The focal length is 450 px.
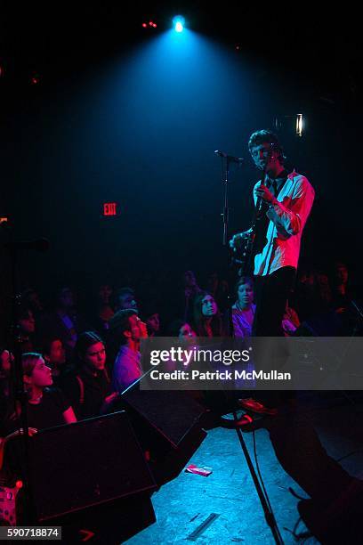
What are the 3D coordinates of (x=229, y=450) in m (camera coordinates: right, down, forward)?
(0.38, 1.40, 3.54)

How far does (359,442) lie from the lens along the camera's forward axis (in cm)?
365

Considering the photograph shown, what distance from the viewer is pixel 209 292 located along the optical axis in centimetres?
691

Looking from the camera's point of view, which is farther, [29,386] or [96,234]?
[96,234]

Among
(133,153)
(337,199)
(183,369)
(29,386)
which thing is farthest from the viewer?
(133,153)

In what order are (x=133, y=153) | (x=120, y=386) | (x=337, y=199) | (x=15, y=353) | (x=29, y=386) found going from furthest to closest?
1. (x=133, y=153)
2. (x=337, y=199)
3. (x=120, y=386)
4. (x=29, y=386)
5. (x=15, y=353)

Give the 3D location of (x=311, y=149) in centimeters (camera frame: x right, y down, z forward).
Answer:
(193, -182, 663)

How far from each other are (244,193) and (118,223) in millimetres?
2596

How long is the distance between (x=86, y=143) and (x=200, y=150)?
6.80 ft

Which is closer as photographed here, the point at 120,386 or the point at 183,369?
the point at 120,386

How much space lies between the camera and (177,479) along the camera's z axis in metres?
3.10

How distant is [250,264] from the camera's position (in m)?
5.50

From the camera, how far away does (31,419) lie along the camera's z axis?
319 centimetres

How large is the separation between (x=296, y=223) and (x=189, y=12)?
3.55m

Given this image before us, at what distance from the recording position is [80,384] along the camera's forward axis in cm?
376

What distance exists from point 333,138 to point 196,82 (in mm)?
2518

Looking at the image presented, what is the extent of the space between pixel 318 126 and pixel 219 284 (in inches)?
111

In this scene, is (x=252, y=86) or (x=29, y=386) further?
(x=252, y=86)

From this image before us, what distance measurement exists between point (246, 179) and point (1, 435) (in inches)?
202

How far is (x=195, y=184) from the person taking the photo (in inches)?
307

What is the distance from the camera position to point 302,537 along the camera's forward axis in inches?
93.7

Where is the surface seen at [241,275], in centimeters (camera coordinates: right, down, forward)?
(78, 4, 579)

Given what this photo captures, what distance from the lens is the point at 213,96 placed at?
7523 mm
